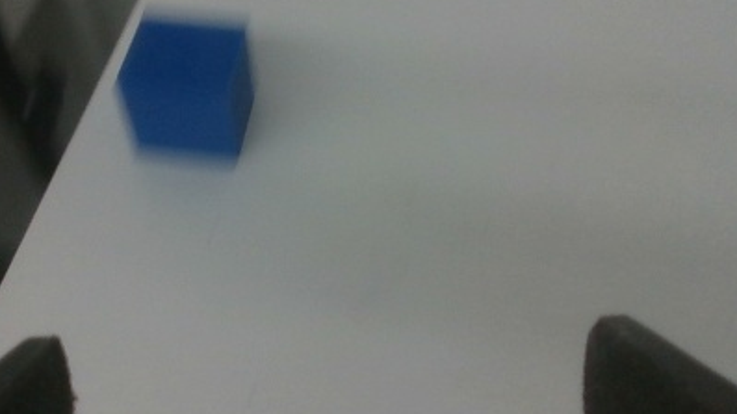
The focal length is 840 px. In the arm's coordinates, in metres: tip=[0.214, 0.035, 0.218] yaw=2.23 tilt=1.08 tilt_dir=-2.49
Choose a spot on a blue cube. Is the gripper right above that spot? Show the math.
Blue cube: pixel (188, 88)
Spot straight below the gripper: below the image
Gap right in the image: about -0.056 m
Gap up in the image: about 0.215 m
Image right, in the arm's axes = (cos(yaw), sin(yaw)) = (cos(2.23), sin(2.23)) = (-0.612, 0.790)
Image up, in the arm's axes = (-sin(yaw), cos(yaw)) = (-0.790, -0.612)
Move = gap right * image right + gap up * image up = -0.056 * (-0.612, 0.790) + 0.215 * (-0.790, -0.612) = (-0.136, -0.176) m
Target = tip + move = (0.214, 0.035) + (-0.136, -0.176) = (0.078, -0.141) m
Length of the move = sqrt((-0.136)^2 + (-0.176)^2) = 0.222 m
Lined up (within 0.02 m)? 0.222 >= 0.02, so no
